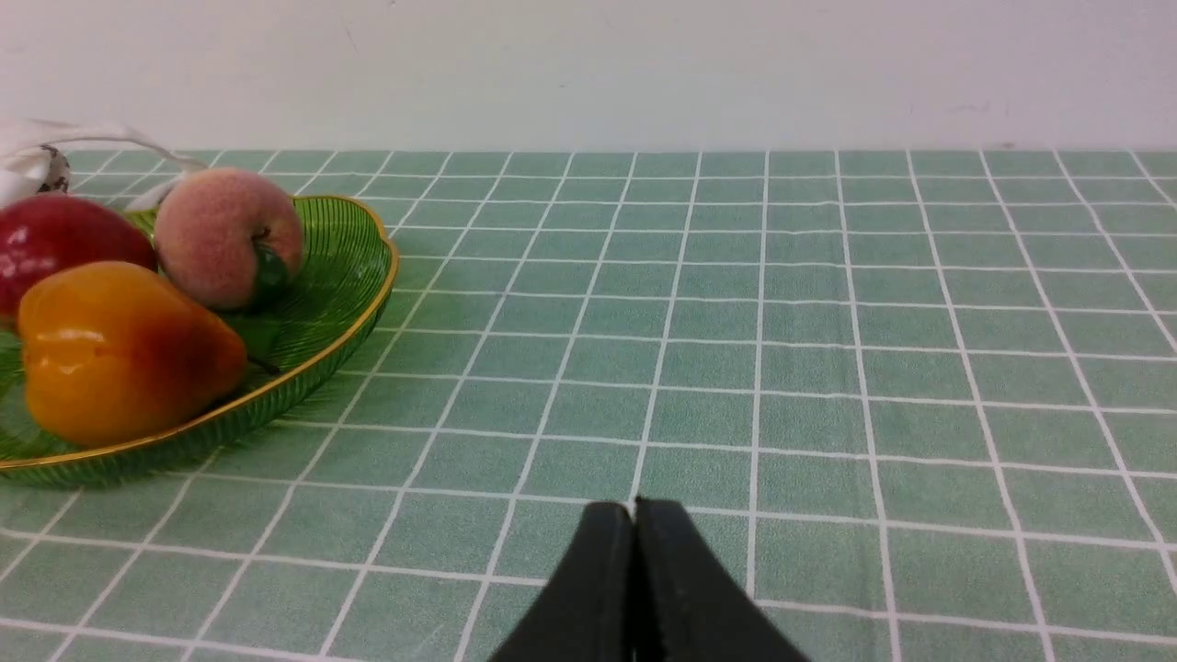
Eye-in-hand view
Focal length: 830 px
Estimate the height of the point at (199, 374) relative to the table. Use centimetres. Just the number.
4

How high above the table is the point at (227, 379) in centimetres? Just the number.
3

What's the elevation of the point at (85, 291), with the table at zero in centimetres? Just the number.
8

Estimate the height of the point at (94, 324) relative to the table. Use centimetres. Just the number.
7

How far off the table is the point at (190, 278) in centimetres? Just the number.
3

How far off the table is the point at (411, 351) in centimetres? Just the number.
0

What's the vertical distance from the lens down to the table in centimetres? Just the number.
24

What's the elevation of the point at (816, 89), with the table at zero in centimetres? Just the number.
4

